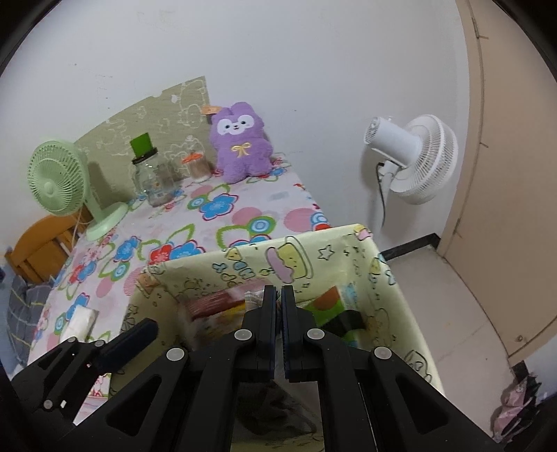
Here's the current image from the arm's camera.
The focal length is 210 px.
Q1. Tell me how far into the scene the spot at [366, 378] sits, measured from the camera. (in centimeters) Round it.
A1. 6 centimeters

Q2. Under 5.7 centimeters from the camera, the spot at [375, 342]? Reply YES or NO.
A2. NO

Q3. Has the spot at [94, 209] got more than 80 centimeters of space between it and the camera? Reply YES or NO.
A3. NO

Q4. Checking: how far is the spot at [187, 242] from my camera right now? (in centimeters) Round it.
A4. 35 centimeters

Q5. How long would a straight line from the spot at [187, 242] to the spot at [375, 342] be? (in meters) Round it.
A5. 0.32 meters

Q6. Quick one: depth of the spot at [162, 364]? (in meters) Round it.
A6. 0.06 meters

